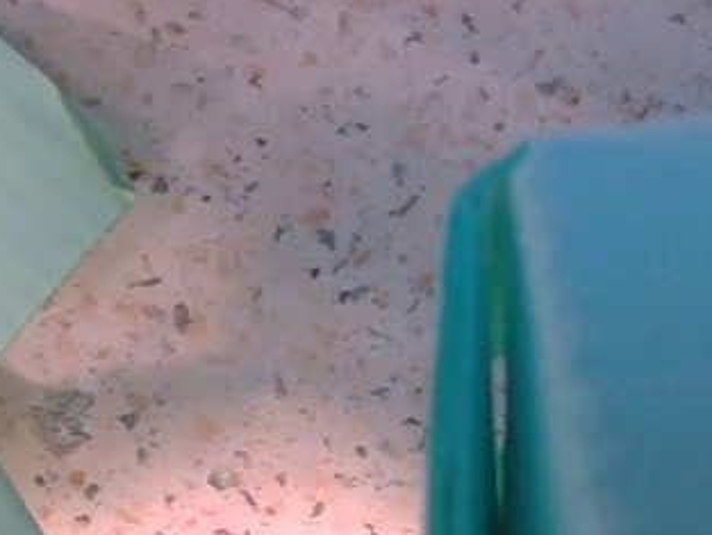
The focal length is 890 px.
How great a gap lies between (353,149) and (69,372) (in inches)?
1.82

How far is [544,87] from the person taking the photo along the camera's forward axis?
11.9 cm

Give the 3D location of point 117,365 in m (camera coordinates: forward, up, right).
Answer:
(0.120, -0.013, -0.030)

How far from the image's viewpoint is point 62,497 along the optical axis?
12.1 cm

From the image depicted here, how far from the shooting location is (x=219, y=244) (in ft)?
0.390

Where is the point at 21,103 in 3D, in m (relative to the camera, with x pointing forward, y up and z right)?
(0.116, 0.020, -0.040)

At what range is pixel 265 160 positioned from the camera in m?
0.118

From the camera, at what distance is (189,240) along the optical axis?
0.390 feet

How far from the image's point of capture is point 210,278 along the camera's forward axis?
0.392ft

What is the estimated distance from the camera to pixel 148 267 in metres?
0.119

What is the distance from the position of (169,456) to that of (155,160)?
39mm

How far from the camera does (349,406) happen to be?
0.122 metres

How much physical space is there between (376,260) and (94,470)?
0.046 meters

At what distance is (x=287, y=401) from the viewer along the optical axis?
0.397ft

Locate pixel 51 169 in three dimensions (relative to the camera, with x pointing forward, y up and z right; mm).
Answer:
(117, 12, -37)

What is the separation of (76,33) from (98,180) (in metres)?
0.018

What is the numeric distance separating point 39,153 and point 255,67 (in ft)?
0.094
